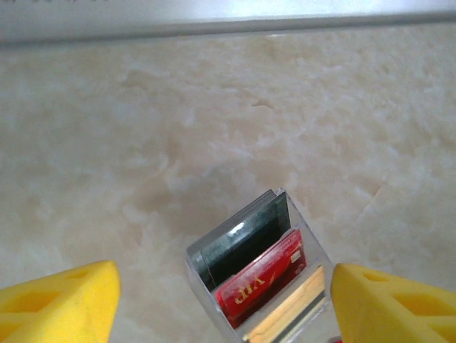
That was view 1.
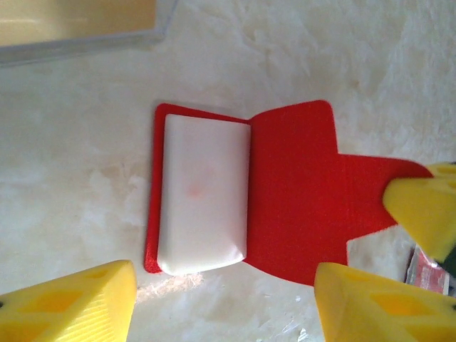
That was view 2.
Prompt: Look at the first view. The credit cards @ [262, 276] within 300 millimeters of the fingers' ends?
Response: yes

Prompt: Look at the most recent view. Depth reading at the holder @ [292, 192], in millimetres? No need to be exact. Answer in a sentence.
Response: It's about 170 millimeters away.

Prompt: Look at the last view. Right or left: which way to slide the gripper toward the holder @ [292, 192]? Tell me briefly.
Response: Right.

